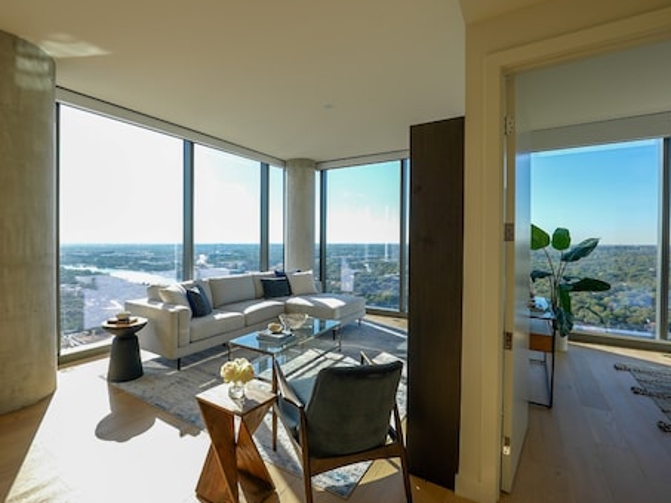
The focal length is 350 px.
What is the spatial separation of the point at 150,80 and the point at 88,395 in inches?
116

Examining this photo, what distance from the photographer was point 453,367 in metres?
1.96

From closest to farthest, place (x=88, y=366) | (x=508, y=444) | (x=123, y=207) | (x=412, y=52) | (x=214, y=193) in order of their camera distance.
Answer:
(x=508, y=444), (x=412, y=52), (x=88, y=366), (x=123, y=207), (x=214, y=193)

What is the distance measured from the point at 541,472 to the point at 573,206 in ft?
12.8

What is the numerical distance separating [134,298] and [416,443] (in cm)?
377

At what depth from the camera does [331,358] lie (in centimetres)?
385

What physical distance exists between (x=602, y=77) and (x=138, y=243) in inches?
208

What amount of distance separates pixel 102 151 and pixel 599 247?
20.9 ft

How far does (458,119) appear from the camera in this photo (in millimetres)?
1942

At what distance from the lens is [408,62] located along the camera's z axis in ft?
10.2

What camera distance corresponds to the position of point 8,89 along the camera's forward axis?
244 cm

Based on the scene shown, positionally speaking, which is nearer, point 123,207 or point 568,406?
point 568,406

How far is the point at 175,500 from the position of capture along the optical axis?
5.80ft

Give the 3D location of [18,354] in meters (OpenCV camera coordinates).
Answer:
(-2.52, 0.81, 2.55)

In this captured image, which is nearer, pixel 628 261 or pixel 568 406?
pixel 568 406

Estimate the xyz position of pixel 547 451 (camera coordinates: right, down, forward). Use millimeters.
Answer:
(1368, 1311, 2412)

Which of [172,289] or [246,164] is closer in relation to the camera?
[172,289]

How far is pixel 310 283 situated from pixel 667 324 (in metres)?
4.62

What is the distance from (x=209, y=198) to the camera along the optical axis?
17.3ft

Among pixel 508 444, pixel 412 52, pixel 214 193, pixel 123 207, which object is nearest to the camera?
pixel 508 444

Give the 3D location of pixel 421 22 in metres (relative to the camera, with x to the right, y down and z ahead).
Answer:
(0.60, -1.63, 2.51)

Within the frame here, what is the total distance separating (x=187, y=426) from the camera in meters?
2.47

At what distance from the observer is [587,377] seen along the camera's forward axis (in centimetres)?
370
